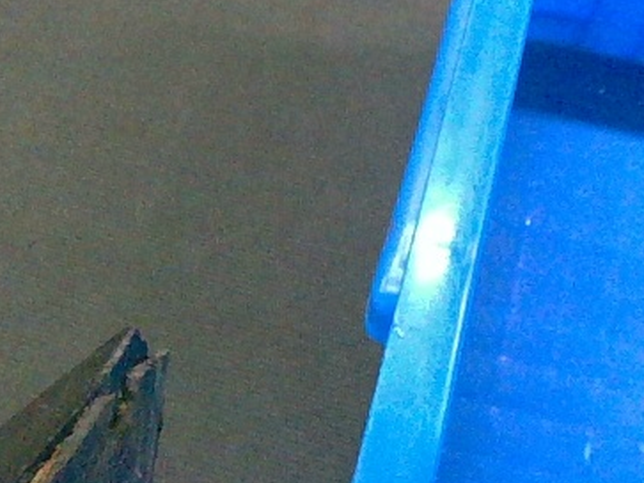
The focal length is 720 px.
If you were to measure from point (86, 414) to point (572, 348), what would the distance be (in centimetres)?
25.9

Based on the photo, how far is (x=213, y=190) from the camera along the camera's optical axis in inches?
14.27

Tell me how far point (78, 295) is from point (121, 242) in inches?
1.22

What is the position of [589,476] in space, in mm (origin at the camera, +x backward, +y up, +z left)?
(-281, -93, -106)

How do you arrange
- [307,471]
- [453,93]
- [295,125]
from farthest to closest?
[295,125]
[307,471]
[453,93]

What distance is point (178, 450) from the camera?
310 millimetres

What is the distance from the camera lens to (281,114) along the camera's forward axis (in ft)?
1.253

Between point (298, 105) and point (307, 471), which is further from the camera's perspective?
point (298, 105)

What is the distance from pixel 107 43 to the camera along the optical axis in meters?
0.410

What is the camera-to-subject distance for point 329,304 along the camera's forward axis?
1.078 ft

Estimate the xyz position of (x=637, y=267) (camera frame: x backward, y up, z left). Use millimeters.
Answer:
(-321, -12, -145)

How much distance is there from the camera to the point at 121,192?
0.365 m

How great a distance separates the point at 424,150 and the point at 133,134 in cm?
25.1

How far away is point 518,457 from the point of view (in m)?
0.287

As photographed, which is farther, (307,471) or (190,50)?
(190,50)

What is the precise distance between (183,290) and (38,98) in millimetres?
143

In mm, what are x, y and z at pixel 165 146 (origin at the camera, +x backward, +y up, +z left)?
(-376, 49, 79)

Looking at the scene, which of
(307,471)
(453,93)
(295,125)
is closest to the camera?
(453,93)

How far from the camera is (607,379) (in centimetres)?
29.9

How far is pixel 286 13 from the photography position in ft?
1.363

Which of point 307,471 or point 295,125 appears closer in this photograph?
point 307,471
